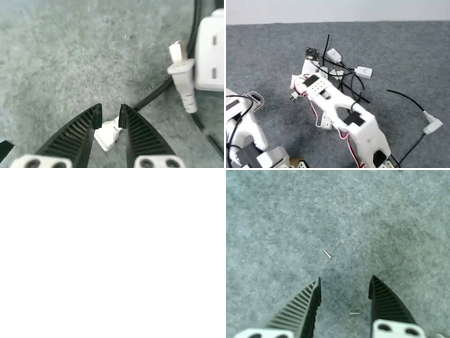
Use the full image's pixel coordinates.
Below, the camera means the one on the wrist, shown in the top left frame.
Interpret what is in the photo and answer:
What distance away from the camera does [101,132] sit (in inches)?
6.20

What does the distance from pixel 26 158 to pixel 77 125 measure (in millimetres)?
35

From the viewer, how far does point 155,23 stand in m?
0.139

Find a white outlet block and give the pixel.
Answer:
(211,49)

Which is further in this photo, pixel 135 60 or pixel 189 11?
pixel 135 60

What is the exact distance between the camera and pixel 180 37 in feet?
0.429

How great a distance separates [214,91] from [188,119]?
0.030 meters

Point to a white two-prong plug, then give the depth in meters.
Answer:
(106, 137), 0.155 meters

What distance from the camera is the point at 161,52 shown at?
13.8 centimetres

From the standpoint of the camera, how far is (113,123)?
0.153 m

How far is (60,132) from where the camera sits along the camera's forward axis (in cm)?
9.4

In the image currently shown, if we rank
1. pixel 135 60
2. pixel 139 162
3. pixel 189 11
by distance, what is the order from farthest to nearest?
pixel 135 60 > pixel 189 11 > pixel 139 162

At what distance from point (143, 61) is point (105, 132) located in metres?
0.078

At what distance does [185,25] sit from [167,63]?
33 millimetres

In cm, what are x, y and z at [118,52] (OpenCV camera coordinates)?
(0.8, -2.9, 15.7)

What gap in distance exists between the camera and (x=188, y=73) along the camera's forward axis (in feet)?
0.360

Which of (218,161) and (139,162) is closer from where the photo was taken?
(139,162)

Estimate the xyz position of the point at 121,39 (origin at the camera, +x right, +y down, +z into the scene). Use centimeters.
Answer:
(1.1, -4.2, 15.5)

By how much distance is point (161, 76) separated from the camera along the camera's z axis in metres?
0.138
